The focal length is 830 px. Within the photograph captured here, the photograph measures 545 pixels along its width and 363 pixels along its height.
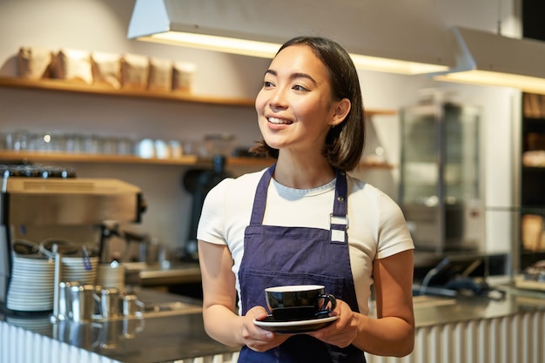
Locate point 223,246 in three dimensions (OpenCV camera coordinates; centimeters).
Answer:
(-10, 14, 176)

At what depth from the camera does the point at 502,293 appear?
369 centimetres

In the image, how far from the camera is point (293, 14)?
112 inches

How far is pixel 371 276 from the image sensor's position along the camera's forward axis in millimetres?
1744

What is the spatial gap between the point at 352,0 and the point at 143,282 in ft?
8.23

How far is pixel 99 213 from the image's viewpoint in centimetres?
347

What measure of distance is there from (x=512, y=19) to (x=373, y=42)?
187 inches

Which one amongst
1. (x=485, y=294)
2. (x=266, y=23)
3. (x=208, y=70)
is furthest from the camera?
(x=208, y=70)

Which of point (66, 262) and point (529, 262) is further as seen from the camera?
point (529, 262)

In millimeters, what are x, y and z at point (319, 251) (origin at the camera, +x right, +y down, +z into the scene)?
(96, 142, 1686)

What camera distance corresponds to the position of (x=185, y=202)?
5.94m

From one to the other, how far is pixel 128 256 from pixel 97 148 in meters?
0.79

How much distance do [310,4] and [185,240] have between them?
3.29 m

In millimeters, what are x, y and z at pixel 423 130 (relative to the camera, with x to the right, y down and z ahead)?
(1276, -434, 7008)

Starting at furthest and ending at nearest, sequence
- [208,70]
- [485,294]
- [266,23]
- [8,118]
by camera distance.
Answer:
[208,70] → [8,118] → [485,294] → [266,23]

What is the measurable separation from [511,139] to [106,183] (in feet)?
16.1

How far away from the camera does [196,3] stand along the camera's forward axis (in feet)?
8.43

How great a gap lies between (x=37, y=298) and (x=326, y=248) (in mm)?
1827

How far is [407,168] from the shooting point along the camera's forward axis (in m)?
7.09

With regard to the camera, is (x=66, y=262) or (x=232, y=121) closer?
(x=66, y=262)

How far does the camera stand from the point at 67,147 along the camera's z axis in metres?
5.08

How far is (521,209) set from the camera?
3.82 metres

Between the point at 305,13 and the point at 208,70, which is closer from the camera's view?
the point at 305,13
